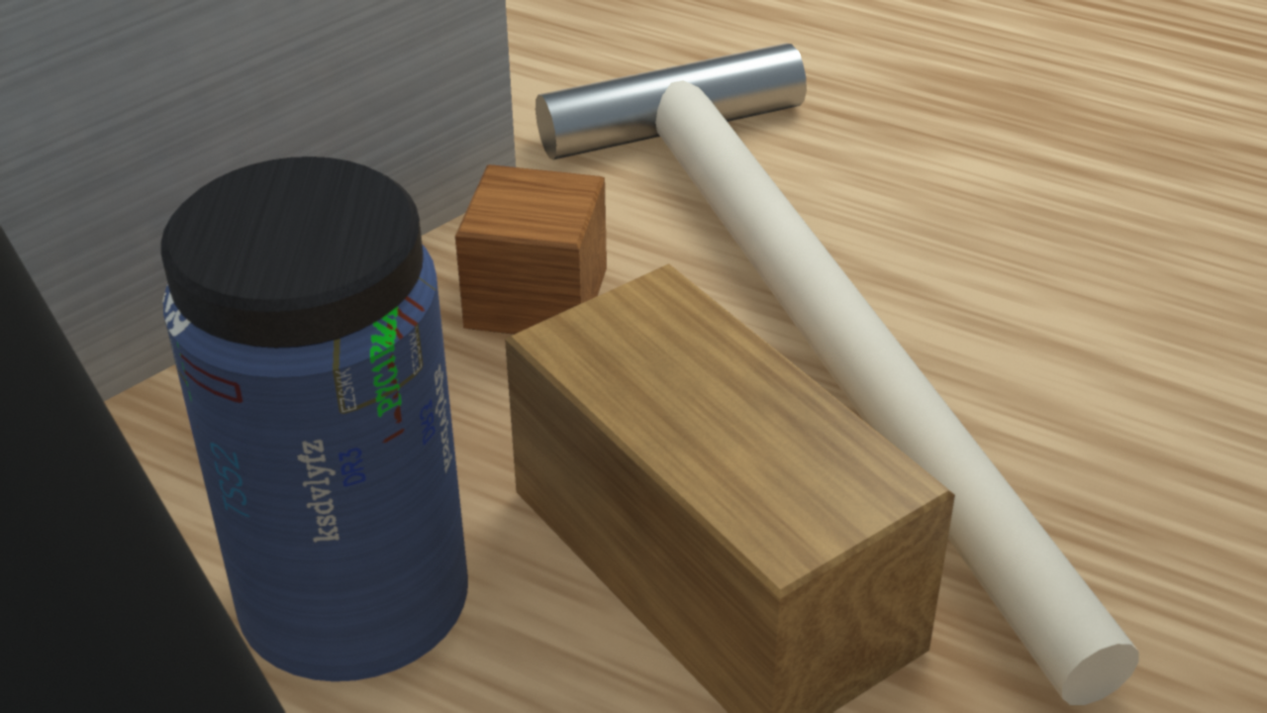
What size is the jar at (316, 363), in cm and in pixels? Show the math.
Actual size ≈ 14.9 cm
Opposite edges: (267, 160), (391, 670)
Size in pixels = √((391 − 267)² + (670 − 160)²) = 525 px
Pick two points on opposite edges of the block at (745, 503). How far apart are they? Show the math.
Actual size ≈ 14.3 cm
Opposite edges: (562, 313), (902, 667)
Size in pixels = √((902 − 562)² + (667 − 313)²) = 491 px
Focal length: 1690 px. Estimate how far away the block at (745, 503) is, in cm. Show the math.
Distance from the camera = focal length × actual size ÷ size in pixels = 1690 × 14.3 ÷ 491 = 49.2 cm
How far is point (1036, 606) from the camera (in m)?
0.480
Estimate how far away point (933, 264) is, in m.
0.636
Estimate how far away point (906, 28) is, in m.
0.769
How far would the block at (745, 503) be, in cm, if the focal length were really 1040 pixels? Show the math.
Distance from the camera = focal length × actual size ÷ size in pixels = 1040 × 14.3 ÷ 491 = 30.3 cm
